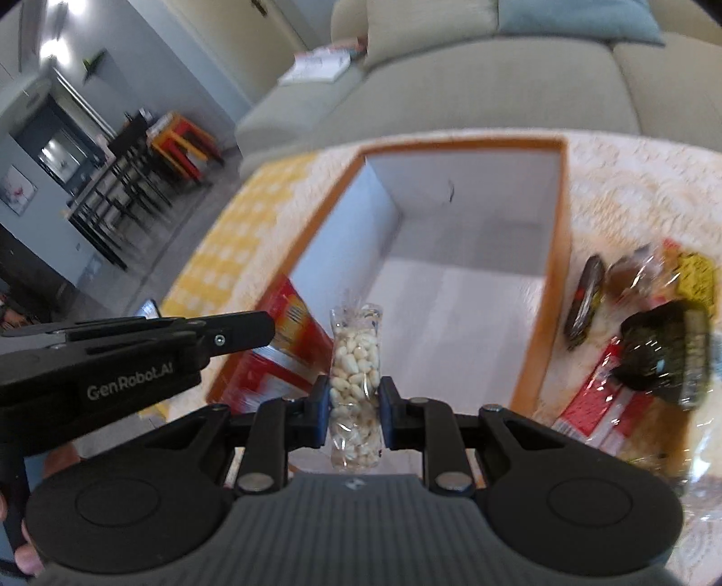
The box @ x=451, y=147 lies at roughly 282 mm from the camera.
The spot at x=607, y=121 is at a depth of 354 mm.
The spot at x=294, y=436 sits 91 mm from the camera.
